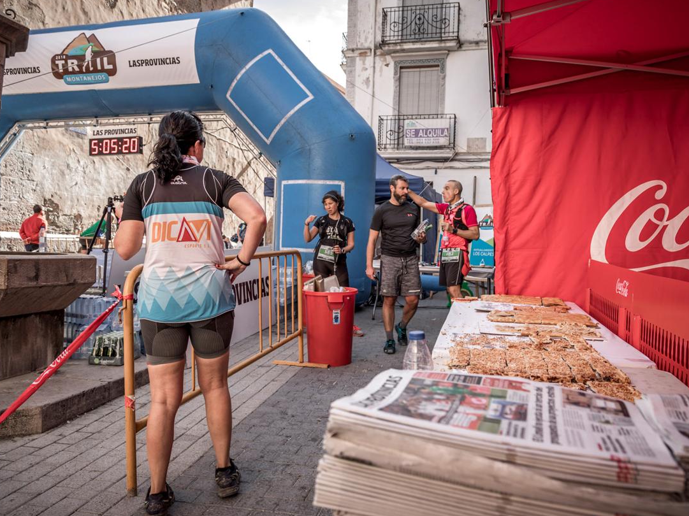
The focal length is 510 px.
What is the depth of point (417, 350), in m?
2.359
